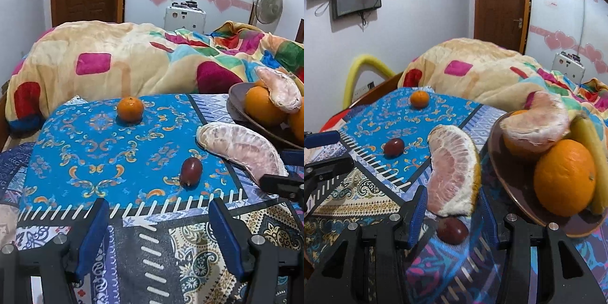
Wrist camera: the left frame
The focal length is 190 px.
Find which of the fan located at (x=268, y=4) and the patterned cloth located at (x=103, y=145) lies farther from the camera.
That would be the fan.
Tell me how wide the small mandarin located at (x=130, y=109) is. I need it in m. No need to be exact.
Probably around 0.03 meters.
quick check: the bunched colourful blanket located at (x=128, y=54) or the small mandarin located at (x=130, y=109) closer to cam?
Going with the small mandarin.
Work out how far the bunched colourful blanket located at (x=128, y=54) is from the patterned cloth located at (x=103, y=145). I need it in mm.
roughly 366 millimeters
